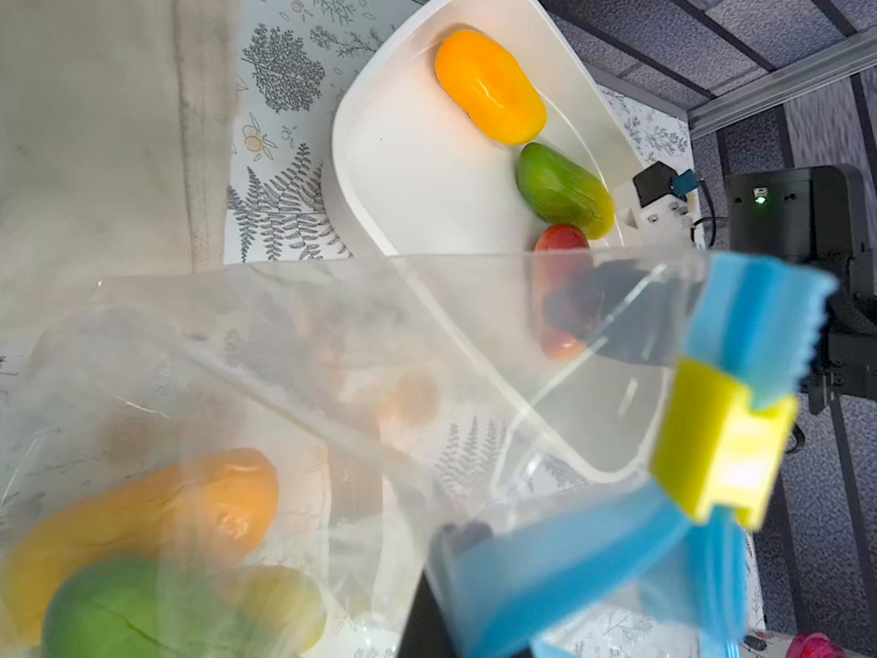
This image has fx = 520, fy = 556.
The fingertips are 10.3 inches off the table.
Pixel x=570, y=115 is 2.1 inches above the table.
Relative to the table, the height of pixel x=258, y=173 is 0.0 inches.
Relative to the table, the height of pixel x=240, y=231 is 0.0 inches.
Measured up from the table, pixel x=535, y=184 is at 1.4 inches.
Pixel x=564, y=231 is 1.3 inches above the table.
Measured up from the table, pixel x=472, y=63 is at 1.9 inches.
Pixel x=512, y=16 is 2.7 inches above the table.
